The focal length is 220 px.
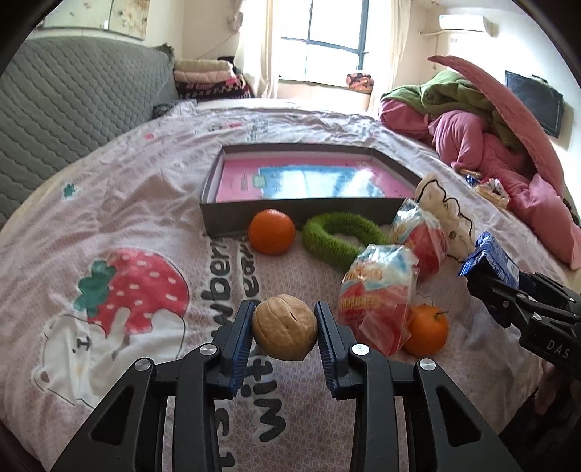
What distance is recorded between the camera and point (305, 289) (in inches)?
6.57

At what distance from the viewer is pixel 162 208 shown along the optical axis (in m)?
0.254

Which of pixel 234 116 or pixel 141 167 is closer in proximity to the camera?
pixel 141 167

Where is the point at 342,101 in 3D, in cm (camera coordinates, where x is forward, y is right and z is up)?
(249.0, 74.4, 198.6)

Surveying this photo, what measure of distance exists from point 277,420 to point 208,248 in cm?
14.8

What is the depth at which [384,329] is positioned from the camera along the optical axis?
0.347ft

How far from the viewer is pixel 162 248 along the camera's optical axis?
18.1 centimetres

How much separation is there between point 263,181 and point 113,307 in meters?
0.248

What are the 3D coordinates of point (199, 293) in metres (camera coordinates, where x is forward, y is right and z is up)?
(0.153, -0.064, -0.033)

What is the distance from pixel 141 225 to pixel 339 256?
0.217 metres

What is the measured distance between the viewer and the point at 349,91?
2390 millimetres

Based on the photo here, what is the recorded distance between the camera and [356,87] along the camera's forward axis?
231.6cm

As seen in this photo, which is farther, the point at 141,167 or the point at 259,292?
the point at 141,167

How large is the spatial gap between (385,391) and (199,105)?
5.464ft

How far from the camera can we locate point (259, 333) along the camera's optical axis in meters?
0.097

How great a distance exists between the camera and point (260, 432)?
89 millimetres

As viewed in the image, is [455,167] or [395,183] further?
[455,167]

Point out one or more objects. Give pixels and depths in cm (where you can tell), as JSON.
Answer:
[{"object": "green fuzzy ring", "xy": [334, 236]}, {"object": "pink strawberry-print sheet", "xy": [145, 203], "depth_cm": 25.8}, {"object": "grey quilted headboard", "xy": [73, 98]}, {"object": "walnut", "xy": [285, 327], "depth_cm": 9.6}, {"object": "shallow grey box", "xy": [233, 216], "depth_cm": 20.5}]
